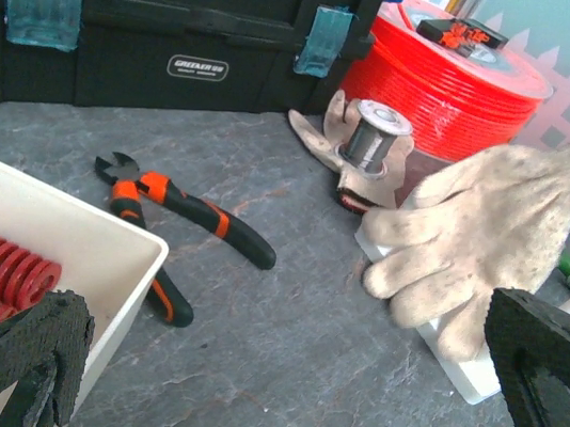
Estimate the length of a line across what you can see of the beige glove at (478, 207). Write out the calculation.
True span: about 10.4 cm
Edges: (440, 172), (549, 272)
Span in pixels = sqrt((549 - 440)^2 + (272 - 172)^2) = 148 px
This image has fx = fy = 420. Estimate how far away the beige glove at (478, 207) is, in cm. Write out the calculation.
Distance = focal length * true span / span in pixels = 420 * 10.4 / 148 = 29.5 cm
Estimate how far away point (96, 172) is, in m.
0.33
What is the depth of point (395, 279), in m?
0.33
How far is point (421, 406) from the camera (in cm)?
27.4
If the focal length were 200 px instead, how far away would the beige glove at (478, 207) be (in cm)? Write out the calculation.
Distance = focal length * true span / span in pixels = 200 * 10.4 / 148 = 14.1 cm
